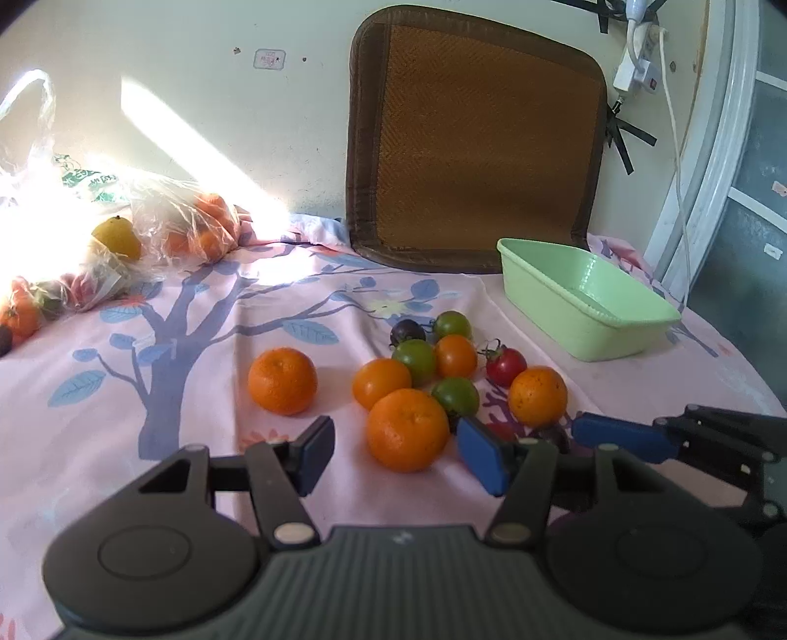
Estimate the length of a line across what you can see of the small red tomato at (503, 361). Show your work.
Physical size: about 2.7 cm
Edge pixels: (488, 379), (515, 349)
Size in the image = sqrt((515 - 488)^2 + (379 - 349)^2) = 40 px
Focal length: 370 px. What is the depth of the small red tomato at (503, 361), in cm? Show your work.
Distance = focal length * physical size / size in the image = 370 * 2.7 / 40 = 25.0 cm
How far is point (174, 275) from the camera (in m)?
0.290
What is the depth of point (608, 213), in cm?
56.6
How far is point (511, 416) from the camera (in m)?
0.226
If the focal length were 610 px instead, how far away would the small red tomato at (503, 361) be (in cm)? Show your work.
Distance = focal length * physical size / size in the image = 610 * 2.7 / 40 = 41.2 cm
